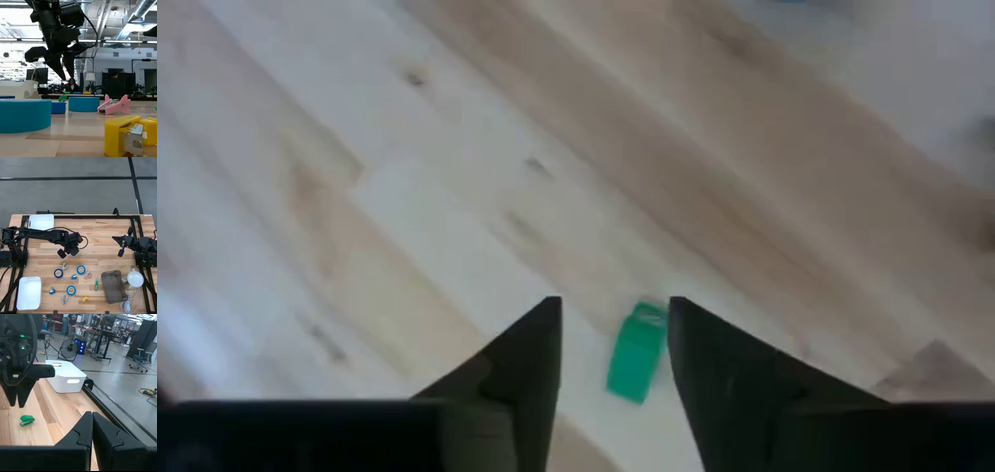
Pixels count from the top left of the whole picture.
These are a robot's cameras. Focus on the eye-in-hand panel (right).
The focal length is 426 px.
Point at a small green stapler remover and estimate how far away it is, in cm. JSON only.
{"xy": [636, 352], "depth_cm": 16.5}
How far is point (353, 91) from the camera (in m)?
0.215
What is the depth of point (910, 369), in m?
0.153
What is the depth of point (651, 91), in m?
0.169
